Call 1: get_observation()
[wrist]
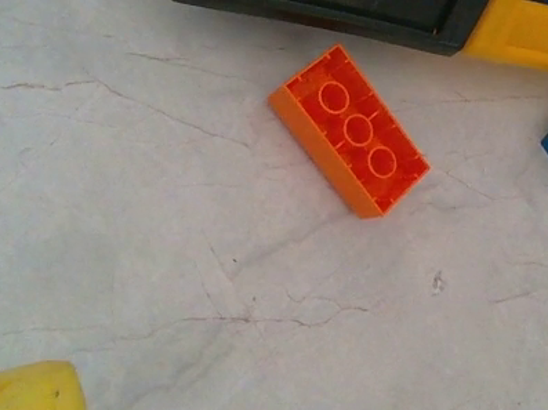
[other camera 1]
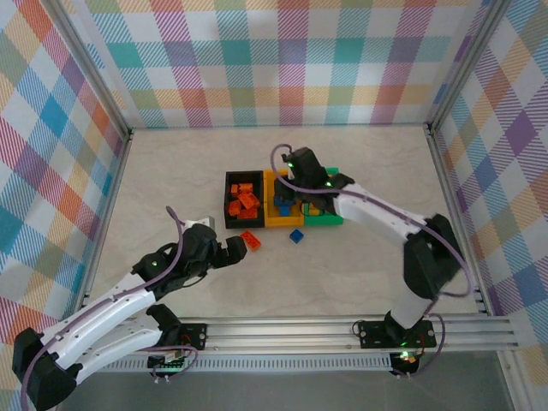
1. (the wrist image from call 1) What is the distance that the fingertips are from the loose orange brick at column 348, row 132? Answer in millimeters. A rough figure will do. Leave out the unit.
140
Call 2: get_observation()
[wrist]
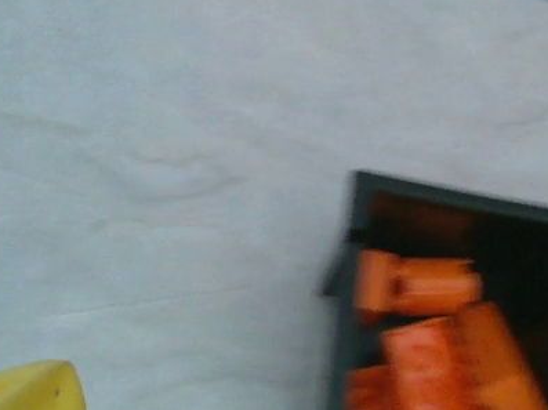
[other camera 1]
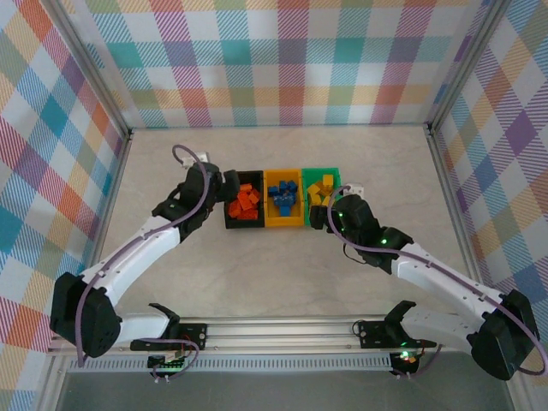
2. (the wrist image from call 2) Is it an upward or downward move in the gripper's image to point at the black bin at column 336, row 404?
down
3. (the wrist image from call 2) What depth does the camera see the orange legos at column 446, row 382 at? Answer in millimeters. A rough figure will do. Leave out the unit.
261
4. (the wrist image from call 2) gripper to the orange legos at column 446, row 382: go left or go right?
right
